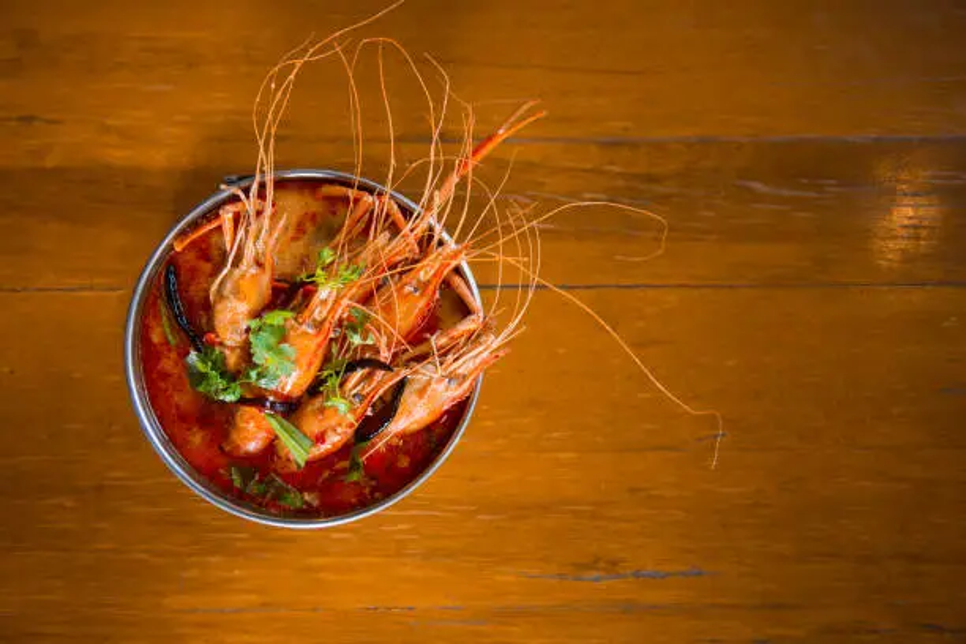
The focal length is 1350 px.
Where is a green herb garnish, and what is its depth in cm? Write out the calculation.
Pixel: (270, 349)
Opposite edges: (267, 387), (272, 311)
Span in the image = √((272 - 267)² + (387 - 311)²) = 76 px
Actual span ≈ 3.7 cm
Distance from the camera = focal length × actual span / span in the image = 1350 × 3.7 / 76 = 65.7 cm
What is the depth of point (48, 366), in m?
0.753
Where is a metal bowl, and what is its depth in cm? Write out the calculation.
Pixel: (160, 433)
Opposite edges: (226, 180), (286, 524)
Span in the image = √((286 - 226)² + (524 - 180)²) = 349 px
Actual span ≈ 17.4 cm
Distance from the camera = focal length × actual span / span in the image = 1350 × 17.4 / 349 = 67.3 cm
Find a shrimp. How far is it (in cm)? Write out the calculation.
Pixel: (363, 395)
Opposite edges: (280, 455), (480, 314)
Span in the image = √((480 - 280)² + (455 - 314)²) = 245 px
Actual span ≈ 12.4 cm
Distance from the camera = focal length × actual span / span in the image = 1350 × 12.4 / 245 = 68.3 cm
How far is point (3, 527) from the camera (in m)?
0.756
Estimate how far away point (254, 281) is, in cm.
66.3
